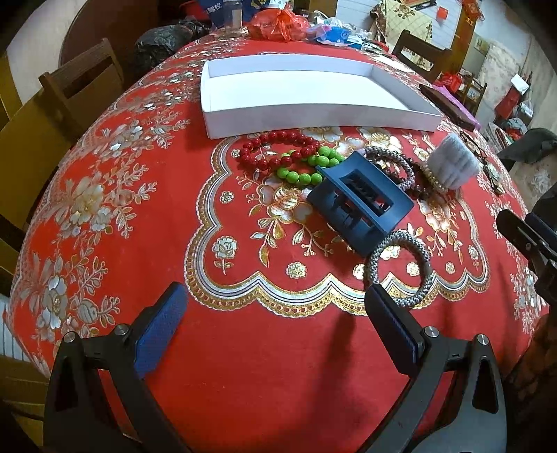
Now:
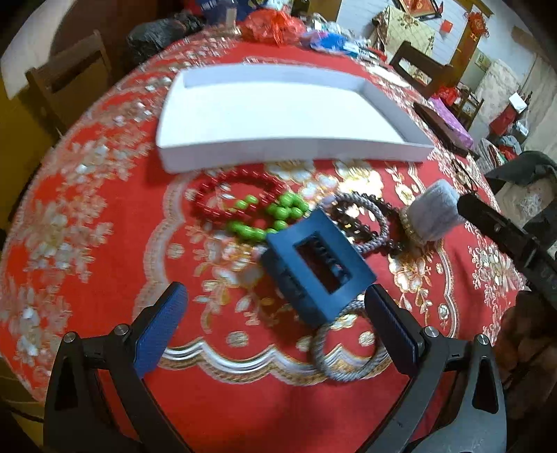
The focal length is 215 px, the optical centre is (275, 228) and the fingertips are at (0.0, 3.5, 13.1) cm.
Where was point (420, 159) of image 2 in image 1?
[432, 129]
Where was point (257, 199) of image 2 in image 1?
[299, 151]
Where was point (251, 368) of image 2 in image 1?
[311, 299]
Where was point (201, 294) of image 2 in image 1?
[256, 231]
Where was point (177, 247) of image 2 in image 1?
[228, 194]
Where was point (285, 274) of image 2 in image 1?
[335, 206]
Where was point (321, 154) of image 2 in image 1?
[346, 121]
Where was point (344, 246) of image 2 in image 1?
[383, 180]
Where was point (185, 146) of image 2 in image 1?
[228, 110]
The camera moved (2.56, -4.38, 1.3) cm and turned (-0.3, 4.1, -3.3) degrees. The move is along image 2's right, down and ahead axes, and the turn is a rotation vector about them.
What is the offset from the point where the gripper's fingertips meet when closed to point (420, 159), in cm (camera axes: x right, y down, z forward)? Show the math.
In image 1: (432, 129)
Lens distortion: too large to triangulate
Estimated depth: about 24.0 cm
Right of the camera: about 20.5 cm
Down from the camera: about -9.7 cm
Offset = (right, down, depth) - fingertips = (20.5, -9.7, 24.0) - (0.0, 3.5, 13.1) = (20.5, -13.2, 10.9) cm
Is that point where the fingertips would close? no
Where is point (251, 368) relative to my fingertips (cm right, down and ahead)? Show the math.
In image 1: (311, 299)
Lens distortion: too large to triangulate
Estimated depth: about 11.3 cm
Right of the camera: about -1.5 cm
Down from the camera: about 8.8 cm
Offset = (right, down, depth) - fingertips = (-1.5, 8.8, 11.3) - (0.0, 3.5, 13.1) = (-1.5, 5.3, -1.8) cm
Is that point where the fingertips would close? no
